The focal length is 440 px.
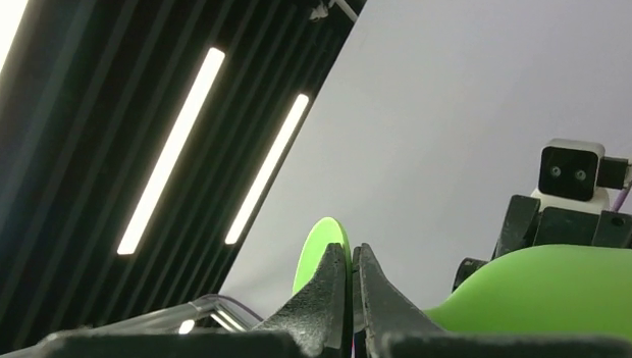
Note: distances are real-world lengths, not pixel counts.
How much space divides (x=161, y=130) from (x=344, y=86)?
1.51 meters

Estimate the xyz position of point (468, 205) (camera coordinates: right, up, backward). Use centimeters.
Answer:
(29.1, -5.0, -81.5)

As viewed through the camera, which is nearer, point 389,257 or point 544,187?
point 544,187

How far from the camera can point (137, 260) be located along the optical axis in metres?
2.50

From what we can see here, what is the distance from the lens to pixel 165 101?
2157 millimetres

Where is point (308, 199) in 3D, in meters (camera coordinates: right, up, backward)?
(-0.014, -0.045, -0.968)

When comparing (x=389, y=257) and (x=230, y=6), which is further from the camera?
(x=230, y=6)

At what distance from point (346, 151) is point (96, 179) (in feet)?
5.04

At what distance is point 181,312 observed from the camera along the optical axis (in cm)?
101.7

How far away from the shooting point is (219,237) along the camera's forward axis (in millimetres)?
2978

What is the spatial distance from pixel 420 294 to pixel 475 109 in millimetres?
373

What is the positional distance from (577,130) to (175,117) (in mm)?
1903

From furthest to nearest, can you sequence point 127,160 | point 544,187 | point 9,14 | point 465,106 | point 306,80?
point 306,80 > point 127,160 > point 9,14 > point 465,106 > point 544,187

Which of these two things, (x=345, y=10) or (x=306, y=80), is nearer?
(x=345, y=10)

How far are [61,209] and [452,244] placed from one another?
1.80 meters

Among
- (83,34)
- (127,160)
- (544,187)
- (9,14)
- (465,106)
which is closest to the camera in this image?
(544,187)

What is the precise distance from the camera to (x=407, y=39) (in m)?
0.88

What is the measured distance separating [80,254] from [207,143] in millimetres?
829

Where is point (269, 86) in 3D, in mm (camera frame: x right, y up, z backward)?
(-265, 545, -2670)

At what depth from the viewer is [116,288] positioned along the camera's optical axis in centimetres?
245.8

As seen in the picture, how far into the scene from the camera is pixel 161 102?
2149mm

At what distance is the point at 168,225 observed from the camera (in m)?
2.56

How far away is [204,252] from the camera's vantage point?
9.603 feet
